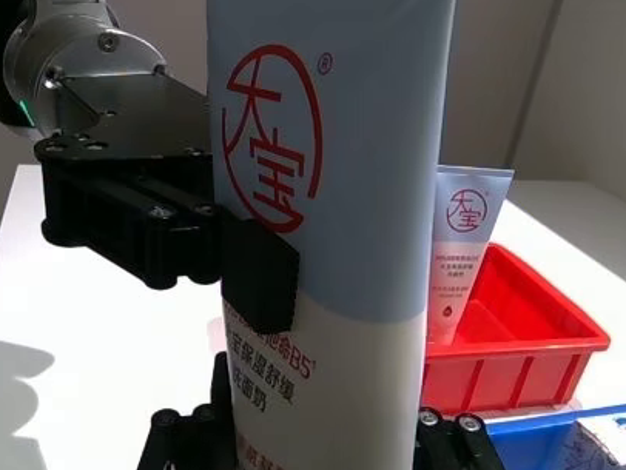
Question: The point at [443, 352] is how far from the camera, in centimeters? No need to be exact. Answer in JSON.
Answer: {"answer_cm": 47}

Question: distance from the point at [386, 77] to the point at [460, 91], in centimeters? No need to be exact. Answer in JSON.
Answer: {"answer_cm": 138}

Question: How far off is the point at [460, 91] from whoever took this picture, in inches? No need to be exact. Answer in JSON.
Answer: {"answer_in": 55}

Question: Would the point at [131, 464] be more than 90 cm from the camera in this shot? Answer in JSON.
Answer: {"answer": false}

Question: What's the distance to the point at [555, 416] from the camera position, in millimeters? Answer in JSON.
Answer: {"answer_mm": 420}

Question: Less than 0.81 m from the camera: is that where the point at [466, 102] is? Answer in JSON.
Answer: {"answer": false}

